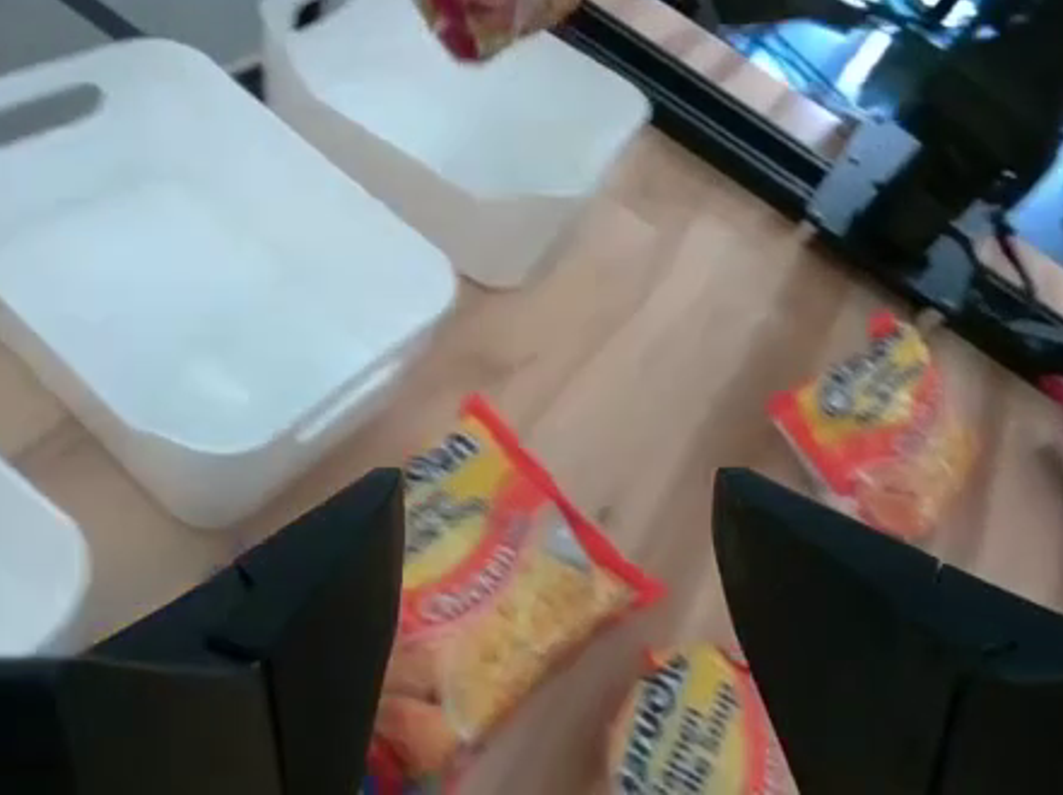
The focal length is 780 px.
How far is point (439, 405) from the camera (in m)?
0.396
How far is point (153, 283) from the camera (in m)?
0.378
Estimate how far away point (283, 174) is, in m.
0.377
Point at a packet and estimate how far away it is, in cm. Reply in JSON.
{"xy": [868, 422], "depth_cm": 42.5}
